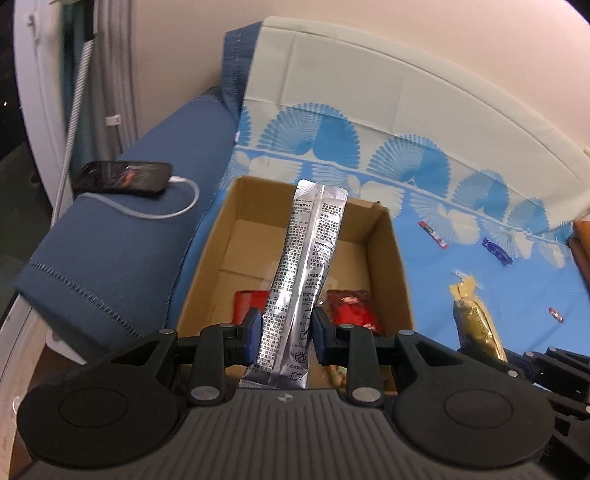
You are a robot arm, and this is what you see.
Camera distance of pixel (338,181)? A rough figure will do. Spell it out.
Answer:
six hundred eighty-nine millimetres
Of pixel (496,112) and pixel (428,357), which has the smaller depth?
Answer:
pixel (428,357)
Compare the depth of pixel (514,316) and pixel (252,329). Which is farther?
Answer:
pixel (514,316)
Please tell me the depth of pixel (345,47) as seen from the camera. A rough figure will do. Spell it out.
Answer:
five hundred sixty-six millimetres
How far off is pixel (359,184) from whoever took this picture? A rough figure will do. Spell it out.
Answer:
six hundred ninety-nine millimetres
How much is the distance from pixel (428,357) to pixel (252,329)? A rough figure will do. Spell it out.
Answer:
seventy millimetres
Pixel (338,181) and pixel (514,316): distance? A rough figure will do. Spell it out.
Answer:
five hundred ninety-two millimetres
